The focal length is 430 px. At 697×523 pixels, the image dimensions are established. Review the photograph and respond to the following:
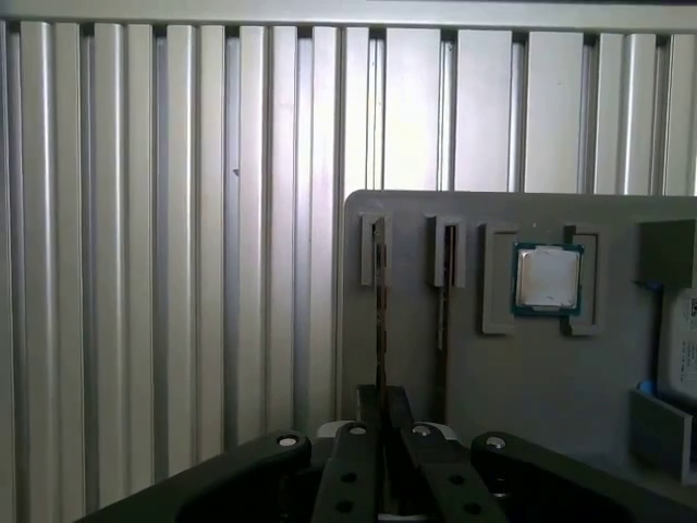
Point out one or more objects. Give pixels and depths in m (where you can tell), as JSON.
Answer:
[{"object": "grey parts tray", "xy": [524, 381], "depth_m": 0.234}, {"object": "processor chip", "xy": [549, 277], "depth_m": 0.220}, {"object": "ram", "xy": [377, 293]}]

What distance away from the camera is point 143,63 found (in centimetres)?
23.4

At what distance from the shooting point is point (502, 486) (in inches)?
3.97

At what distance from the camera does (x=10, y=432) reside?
242 mm

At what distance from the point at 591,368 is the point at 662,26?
191 millimetres

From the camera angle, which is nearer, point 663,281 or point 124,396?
point 663,281

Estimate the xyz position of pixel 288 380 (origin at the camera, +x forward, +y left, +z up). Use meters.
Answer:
(0.241, 0.034, -0.064)

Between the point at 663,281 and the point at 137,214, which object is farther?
the point at 137,214

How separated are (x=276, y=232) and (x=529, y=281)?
137 millimetres

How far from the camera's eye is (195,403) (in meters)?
0.24

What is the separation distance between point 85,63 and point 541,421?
1.050 feet

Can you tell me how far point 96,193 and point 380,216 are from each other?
6.22 inches

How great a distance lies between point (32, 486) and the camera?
244 millimetres

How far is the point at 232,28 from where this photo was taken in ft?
0.77

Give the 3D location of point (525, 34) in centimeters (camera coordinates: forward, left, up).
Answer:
(23.6, -9.8, 12.8)

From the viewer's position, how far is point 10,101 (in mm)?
235

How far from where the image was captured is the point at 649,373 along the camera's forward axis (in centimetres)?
23.4
